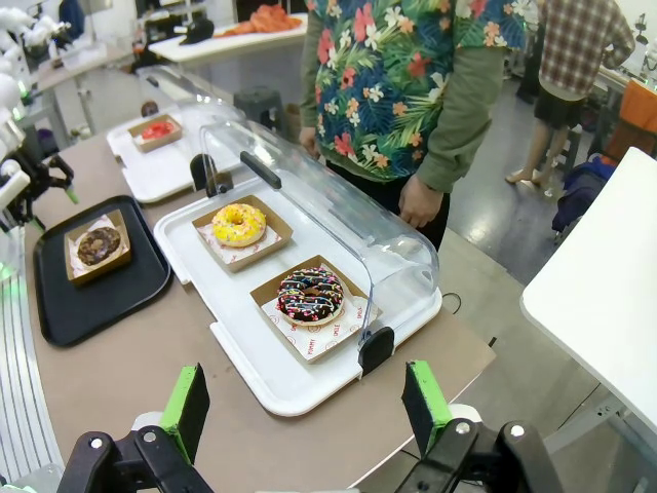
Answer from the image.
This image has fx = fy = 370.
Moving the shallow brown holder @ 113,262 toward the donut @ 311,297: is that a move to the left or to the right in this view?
right

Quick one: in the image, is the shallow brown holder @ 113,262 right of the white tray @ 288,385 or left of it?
left

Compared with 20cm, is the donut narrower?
yes

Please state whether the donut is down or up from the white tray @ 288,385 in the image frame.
up

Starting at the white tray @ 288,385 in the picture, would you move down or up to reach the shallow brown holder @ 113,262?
up

